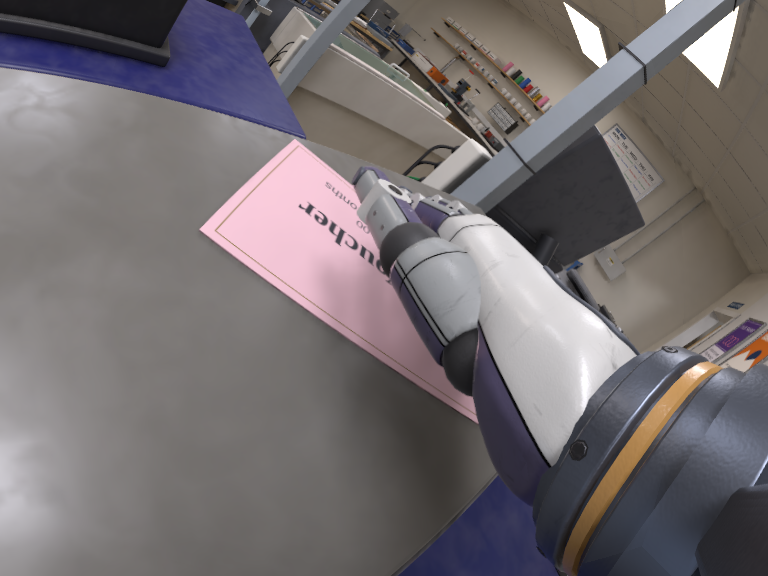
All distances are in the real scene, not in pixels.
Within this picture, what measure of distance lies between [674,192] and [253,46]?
514.1 cm

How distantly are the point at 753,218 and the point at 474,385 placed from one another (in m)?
4.338

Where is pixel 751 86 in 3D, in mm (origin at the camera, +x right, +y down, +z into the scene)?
(2285, -1253, 1337)

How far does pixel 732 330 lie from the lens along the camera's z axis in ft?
7.078

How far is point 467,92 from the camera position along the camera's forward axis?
5.674 meters

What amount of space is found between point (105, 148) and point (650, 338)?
543.2cm

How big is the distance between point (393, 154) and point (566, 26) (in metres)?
3.790

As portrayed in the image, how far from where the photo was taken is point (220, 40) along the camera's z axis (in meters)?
0.790

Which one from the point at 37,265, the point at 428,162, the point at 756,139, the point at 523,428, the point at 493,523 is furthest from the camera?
the point at 756,139

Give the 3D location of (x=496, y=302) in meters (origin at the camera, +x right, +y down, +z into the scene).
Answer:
(0.029, 0.004, 0.094)

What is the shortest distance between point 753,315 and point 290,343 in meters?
3.611

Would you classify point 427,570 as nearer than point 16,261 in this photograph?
No

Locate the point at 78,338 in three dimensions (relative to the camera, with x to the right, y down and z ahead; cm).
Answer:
(-10.2, 1.7, 9.8)

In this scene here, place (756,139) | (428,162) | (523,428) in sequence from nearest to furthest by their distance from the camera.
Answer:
(523,428) → (428,162) → (756,139)

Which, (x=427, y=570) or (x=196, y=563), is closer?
(x=196, y=563)

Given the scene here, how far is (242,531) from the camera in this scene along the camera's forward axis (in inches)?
4.02

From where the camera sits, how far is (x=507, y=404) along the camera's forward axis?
0.076 m

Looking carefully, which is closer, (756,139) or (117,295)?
(117,295)

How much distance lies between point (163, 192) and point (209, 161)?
45 millimetres

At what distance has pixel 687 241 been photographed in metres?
3.799

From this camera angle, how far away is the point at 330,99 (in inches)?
65.19

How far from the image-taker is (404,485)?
162mm

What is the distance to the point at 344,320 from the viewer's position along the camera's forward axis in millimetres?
200
